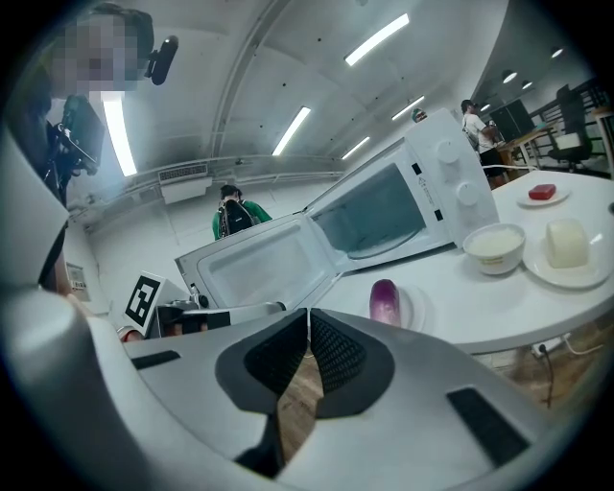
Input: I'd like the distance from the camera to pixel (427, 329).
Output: Around 13.4 centimeters.
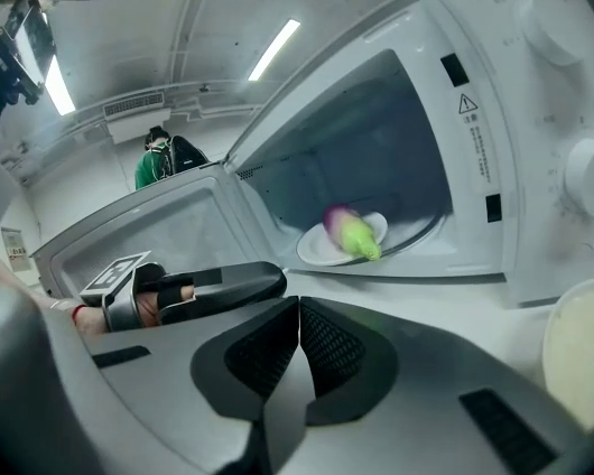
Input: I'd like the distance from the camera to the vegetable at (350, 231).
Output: Around 14.0 centimeters.
